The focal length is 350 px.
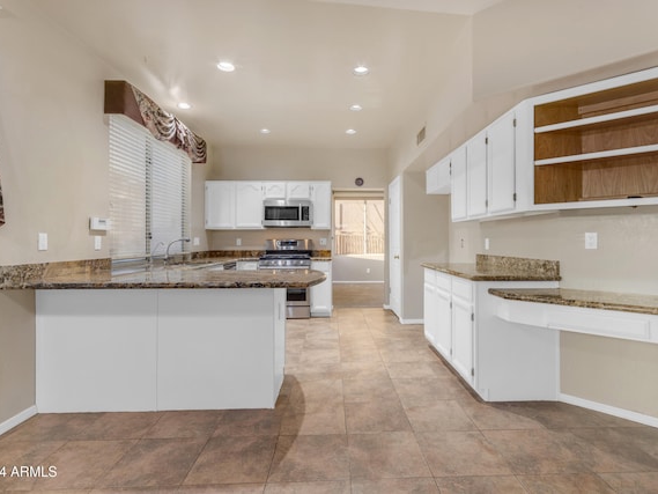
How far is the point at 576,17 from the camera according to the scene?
1.97 metres

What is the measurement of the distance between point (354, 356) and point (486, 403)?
135cm

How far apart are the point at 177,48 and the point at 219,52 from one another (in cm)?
32

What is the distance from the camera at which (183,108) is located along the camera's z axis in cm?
411

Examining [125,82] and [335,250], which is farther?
[335,250]

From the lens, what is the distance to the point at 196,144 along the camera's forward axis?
4.64 m

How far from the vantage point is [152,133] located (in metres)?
3.54

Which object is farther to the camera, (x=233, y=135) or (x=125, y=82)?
(x=233, y=135)

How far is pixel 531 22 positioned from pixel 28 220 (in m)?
3.39

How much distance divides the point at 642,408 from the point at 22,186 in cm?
409

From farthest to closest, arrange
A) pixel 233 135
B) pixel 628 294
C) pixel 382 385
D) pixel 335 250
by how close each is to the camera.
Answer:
pixel 335 250
pixel 233 135
pixel 382 385
pixel 628 294

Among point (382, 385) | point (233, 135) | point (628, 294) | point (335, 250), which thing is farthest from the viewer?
point (335, 250)

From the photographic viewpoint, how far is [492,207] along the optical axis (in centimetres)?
272

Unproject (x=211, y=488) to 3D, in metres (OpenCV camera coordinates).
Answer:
(-0.54, 1.12, 1.64)

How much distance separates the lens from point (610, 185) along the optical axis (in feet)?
7.22

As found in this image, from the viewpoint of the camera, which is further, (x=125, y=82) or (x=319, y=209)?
(x=319, y=209)

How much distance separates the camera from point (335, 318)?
5145 mm

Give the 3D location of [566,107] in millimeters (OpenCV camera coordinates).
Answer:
(1609, -948, 2293)

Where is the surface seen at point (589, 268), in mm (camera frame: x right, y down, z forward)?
(1773, 150, 2295)

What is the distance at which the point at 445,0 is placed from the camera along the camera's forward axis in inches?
86.3

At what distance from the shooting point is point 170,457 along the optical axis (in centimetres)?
189

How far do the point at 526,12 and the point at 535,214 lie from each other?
4.46ft

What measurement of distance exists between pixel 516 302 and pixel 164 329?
91.0 inches
